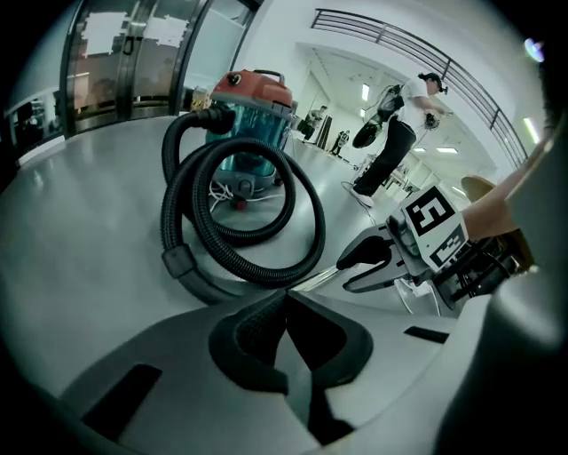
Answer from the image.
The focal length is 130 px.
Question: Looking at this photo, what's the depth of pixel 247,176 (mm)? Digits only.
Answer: 421

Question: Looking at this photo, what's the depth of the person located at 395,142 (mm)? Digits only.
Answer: 800

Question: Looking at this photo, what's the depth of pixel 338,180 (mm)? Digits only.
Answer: 1364

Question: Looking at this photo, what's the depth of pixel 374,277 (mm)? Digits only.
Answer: 170

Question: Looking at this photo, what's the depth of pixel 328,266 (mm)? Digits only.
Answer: 423

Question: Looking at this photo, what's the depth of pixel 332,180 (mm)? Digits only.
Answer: 1269

